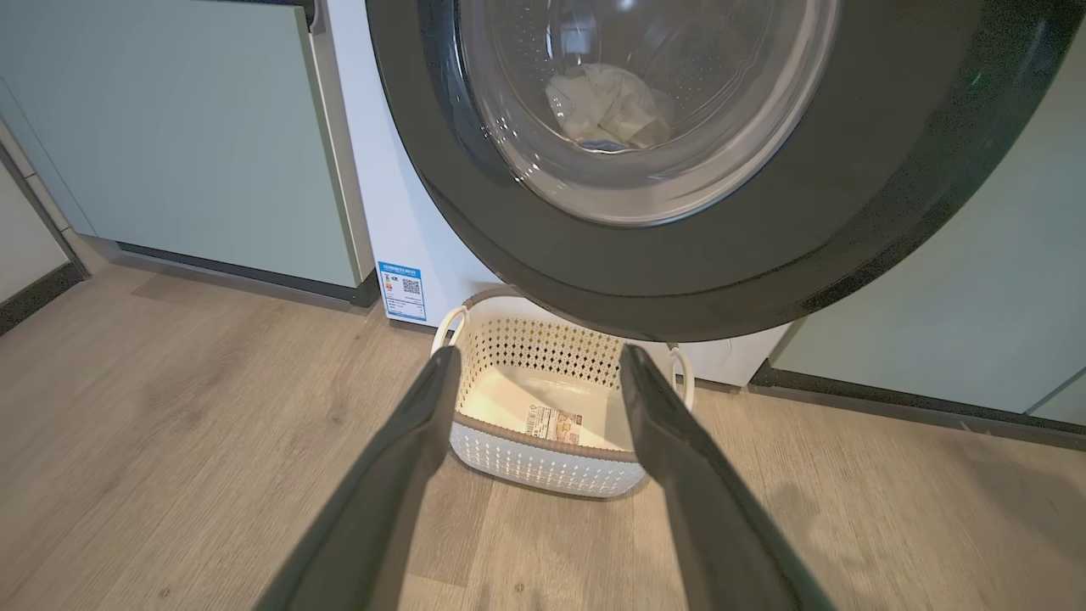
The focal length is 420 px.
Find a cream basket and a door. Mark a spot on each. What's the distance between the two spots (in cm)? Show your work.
Cream basket: at (544, 463), depth ≈ 43.7 cm
Door: at (807, 255), depth ≈ 26.1 cm
Offset in the image plane ≈ 26.1 cm
Depth offset = 43.7 - 26.1 = 17.6 cm
Straight-line distance = sqrt(offset in the image plane^2 + depth offset^2) = sqrt(26.1^2 + 17.6^2) = 31.5 cm
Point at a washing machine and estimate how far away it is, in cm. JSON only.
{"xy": [407, 211], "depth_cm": 53.3}
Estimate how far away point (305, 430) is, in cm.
56.1
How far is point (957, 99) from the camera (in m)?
0.18
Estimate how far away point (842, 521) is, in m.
0.52
